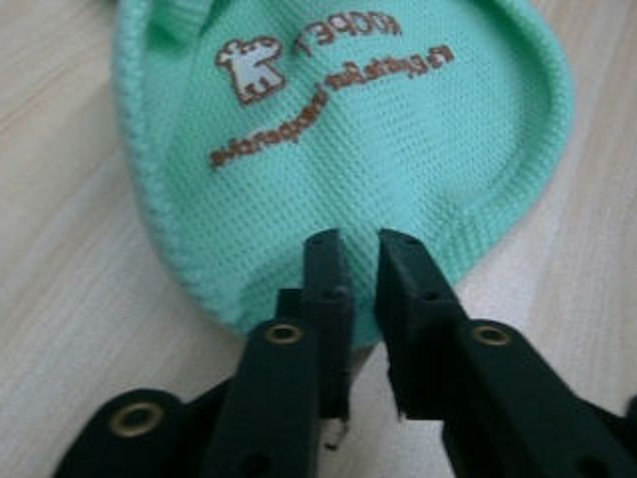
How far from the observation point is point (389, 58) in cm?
13.6

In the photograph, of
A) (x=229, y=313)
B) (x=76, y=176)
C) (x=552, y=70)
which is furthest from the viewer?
(x=552, y=70)

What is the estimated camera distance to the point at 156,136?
102mm

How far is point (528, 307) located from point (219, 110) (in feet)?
0.332

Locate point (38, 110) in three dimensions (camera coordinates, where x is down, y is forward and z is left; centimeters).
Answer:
(-3.6, 12.3, 8.0)

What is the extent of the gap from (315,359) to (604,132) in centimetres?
14.4

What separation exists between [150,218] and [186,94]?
4.1cm

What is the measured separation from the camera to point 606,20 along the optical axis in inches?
6.78

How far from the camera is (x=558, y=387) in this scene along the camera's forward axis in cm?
5.7

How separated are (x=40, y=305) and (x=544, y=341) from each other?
13.1 centimetres

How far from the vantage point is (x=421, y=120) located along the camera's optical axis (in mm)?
124

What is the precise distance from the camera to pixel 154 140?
0.101 meters

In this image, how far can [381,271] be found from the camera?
0.093 meters

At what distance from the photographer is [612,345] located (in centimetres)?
12.1

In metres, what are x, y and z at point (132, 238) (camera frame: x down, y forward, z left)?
(0.000, 0.113, 0.049)

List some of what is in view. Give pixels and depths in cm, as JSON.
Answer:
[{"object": "green hem", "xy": [200, 289], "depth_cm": 9.8}]

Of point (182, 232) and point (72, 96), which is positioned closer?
point (182, 232)

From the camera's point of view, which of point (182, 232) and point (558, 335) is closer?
point (182, 232)
